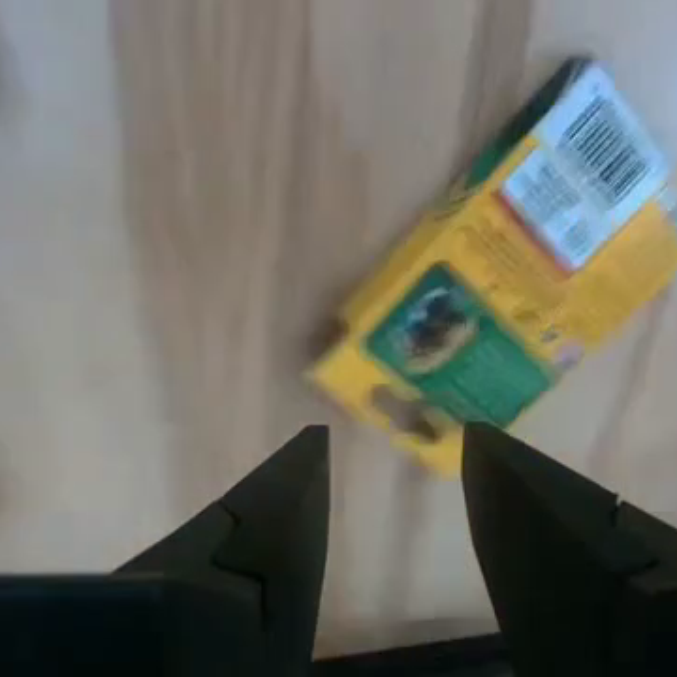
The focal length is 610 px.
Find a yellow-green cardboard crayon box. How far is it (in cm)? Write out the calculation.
Pixel: (555, 241)
Edge pixels: (368, 423), (651, 139)
Size in pixels = sqrt((651 - 368)^2 + (423 - 139)^2) = 401 px
True size ≈ 11.6 cm
Distance from the camera = focal length * true size / size in pixels = 610 * 11.6 / 401 = 17.6 cm
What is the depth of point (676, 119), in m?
0.183
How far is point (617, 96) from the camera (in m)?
0.166
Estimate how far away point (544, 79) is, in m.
0.169
